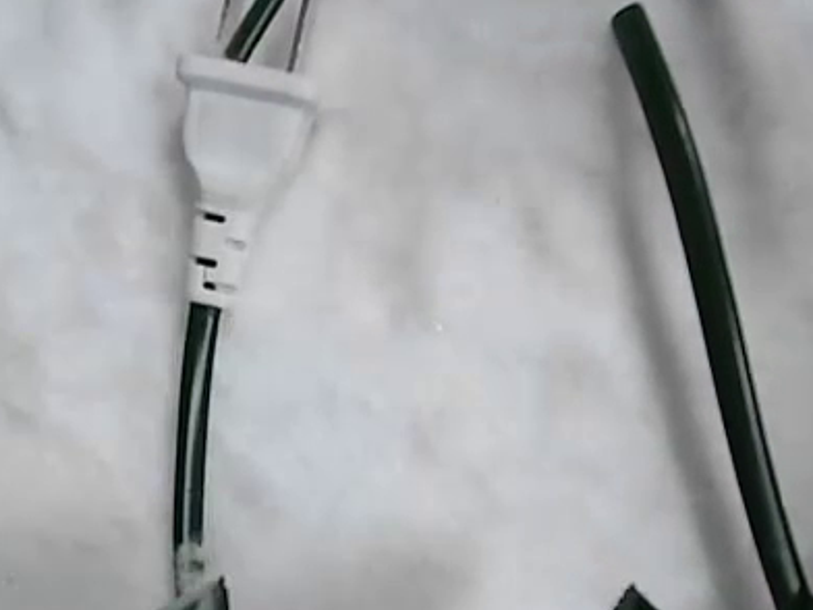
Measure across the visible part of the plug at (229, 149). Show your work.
Physical size ~ 1.9 cm
Edge pixels: (186, 151), (306, 146)
Size in the image = sqrt((306 - 186)**2 + (151 - 146)**2) = 120 px
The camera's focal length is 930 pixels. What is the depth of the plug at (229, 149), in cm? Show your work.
Depth = focal length * physical size / size in the image = 930 * 1.9 / 120 = 14.7 cm
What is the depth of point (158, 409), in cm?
15.9
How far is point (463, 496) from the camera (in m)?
0.149
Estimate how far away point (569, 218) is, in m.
0.147
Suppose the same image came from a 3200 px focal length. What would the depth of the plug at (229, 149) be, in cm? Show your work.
Depth = focal length * physical size / size in the image = 3200 * 1.9 / 120 = 50.7 cm
